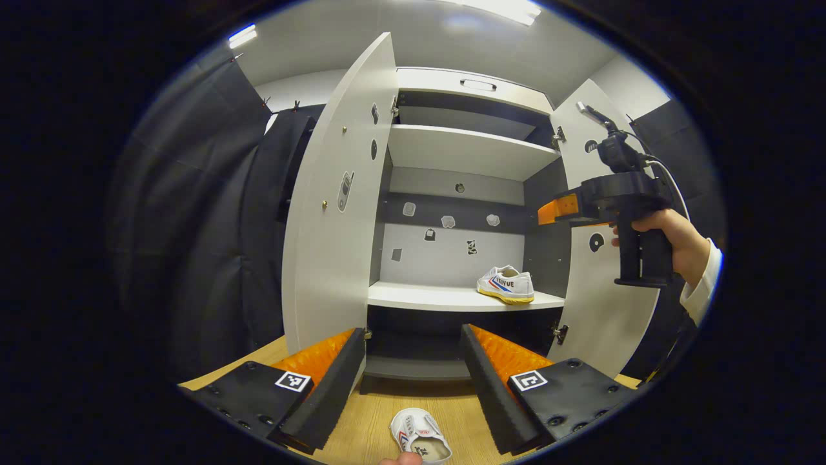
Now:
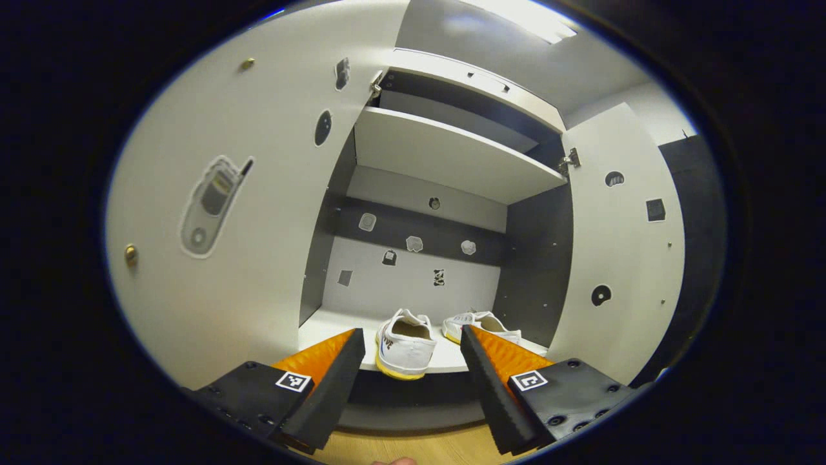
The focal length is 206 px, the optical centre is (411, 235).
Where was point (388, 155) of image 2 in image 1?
[416, 156]
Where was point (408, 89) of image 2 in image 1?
[417, 103]
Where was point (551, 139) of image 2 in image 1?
[543, 121]
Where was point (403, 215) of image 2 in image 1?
[436, 200]
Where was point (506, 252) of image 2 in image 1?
[527, 220]
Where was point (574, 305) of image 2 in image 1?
[578, 256]
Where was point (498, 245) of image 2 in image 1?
[519, 216]
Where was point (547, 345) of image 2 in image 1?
[564, 296]
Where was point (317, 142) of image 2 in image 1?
[372, 158]
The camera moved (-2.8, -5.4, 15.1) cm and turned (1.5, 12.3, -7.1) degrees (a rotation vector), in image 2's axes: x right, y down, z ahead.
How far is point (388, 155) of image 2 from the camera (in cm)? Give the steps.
Match in image 1: (416, 156)
Lens distortion: too large to triangulate
Estimated depth ≈ 47.9 cm
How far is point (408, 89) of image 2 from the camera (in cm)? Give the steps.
Match in image 1: (417, 103)
Lens distortion: too large to triangulate
Estimated depth ≈ 39.6 cm
